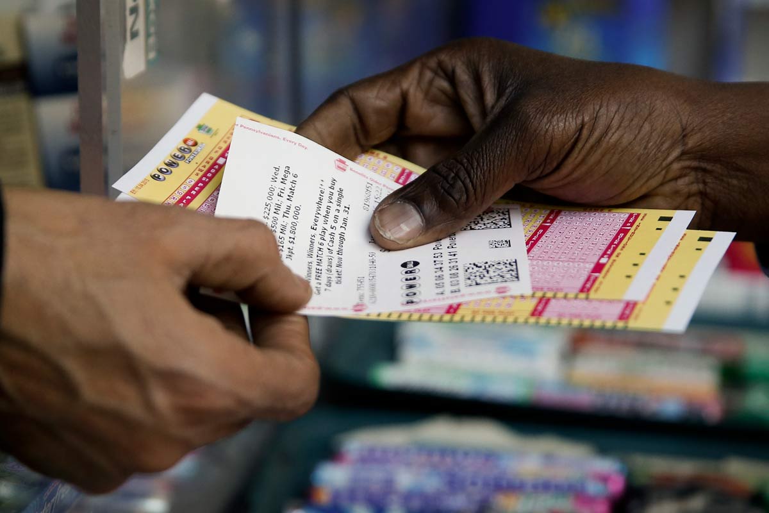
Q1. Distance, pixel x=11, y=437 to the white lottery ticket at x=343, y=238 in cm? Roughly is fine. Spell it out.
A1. twelve centimetres

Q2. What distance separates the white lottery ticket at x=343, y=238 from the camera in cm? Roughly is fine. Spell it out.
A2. thirty-seven centimetres

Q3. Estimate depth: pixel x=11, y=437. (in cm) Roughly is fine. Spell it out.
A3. twenty-nine centimetres

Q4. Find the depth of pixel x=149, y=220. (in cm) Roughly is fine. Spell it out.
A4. thirty centimetres

